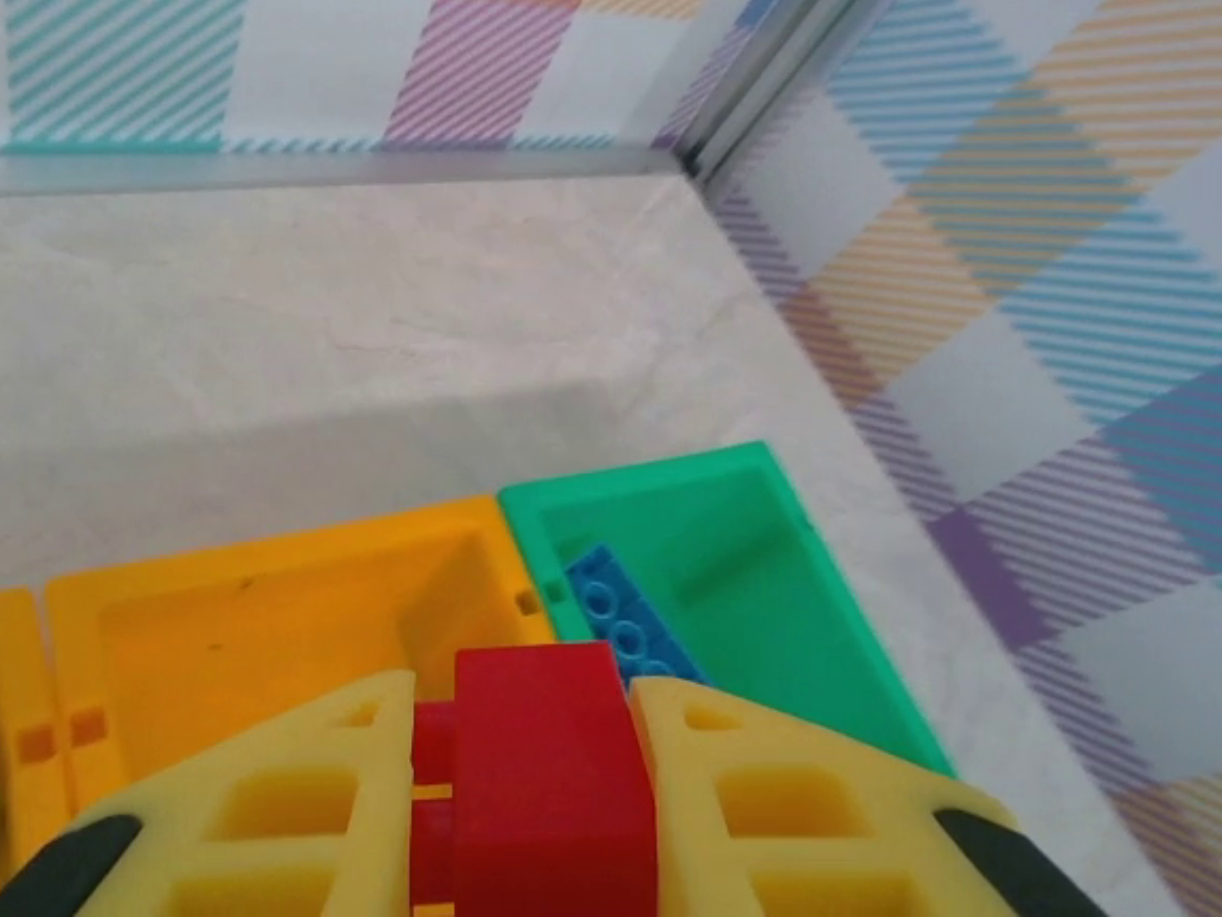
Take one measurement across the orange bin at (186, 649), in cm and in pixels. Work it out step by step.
Physical size ≈ 11.8 cm
Edge pixels: (61, 695), (519, 558)
Apparent size = √((519 - 61)² + (695 - 558)²) = 478 px
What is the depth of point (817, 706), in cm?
29.7
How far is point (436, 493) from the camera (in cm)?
33.4
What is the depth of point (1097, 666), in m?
0.469
